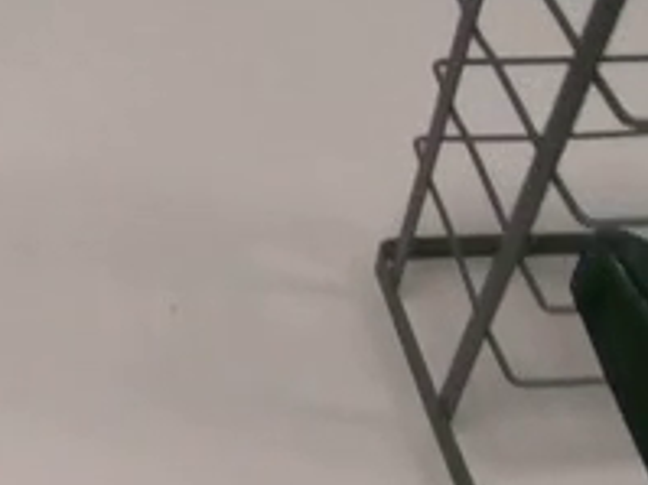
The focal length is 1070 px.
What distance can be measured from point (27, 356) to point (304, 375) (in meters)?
0.102

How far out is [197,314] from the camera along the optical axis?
0.406 metres

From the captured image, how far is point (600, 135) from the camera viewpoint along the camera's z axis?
521 millimetres

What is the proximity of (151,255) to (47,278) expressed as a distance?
4.5 centimetres

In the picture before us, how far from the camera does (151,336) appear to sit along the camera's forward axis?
1.280 ft

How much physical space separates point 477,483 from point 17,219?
0.687 feet

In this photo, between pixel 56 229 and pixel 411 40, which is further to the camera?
pixel 411 40

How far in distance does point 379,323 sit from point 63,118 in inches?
7.29

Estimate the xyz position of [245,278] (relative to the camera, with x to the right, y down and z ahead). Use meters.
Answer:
(-0.033, 0.015, 0.430)

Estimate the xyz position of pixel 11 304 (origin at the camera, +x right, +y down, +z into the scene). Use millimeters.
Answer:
(-119, 23, 390)

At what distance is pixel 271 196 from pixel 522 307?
0.117 meters

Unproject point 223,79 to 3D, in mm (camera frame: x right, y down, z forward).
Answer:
(-54, -81, 547)

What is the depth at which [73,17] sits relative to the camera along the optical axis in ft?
1.901

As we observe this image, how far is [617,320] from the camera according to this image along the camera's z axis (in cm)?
13.0

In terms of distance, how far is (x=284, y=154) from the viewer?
0.503 metres

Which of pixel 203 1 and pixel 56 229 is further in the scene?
pixel 203 1

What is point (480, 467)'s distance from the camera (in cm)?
37.7

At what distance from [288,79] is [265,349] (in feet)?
0.648

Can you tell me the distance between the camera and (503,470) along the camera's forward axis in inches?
14.83

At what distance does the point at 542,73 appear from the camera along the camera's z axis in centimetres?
59.1
